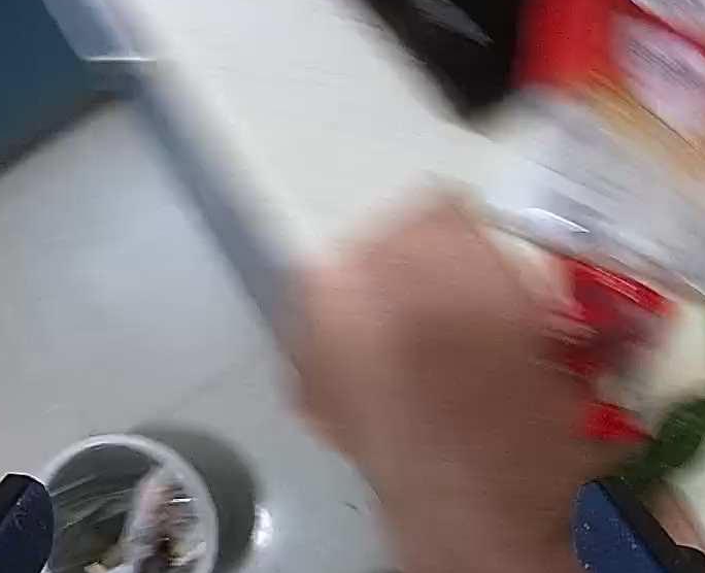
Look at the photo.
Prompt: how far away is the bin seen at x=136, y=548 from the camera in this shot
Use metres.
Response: It's roughly 0.775 metres from the lens.

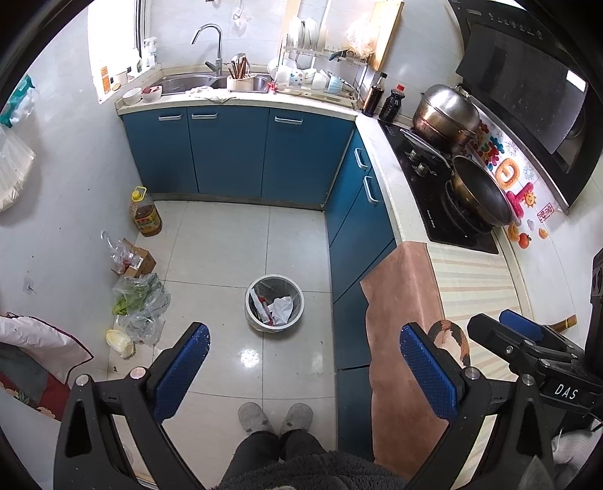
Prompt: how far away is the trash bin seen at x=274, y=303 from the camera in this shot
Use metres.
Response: It's roughly 1.032 metres from the lens.

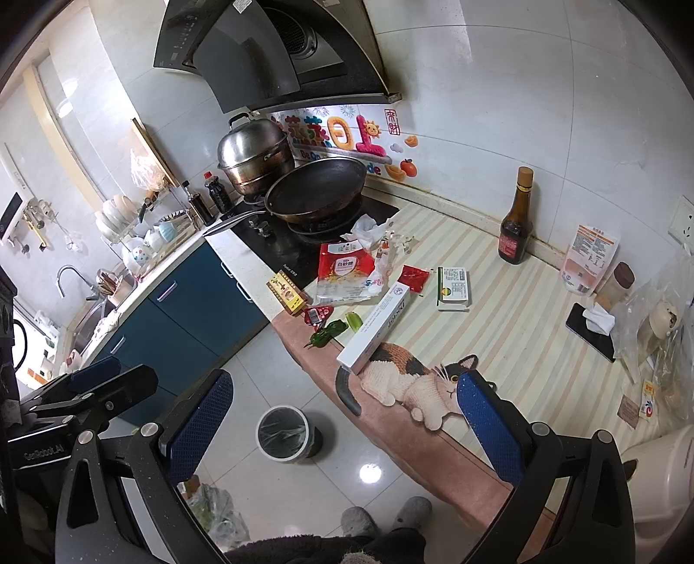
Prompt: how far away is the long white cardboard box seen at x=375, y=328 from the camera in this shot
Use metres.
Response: It's roughly 0.520 metres from the lens.

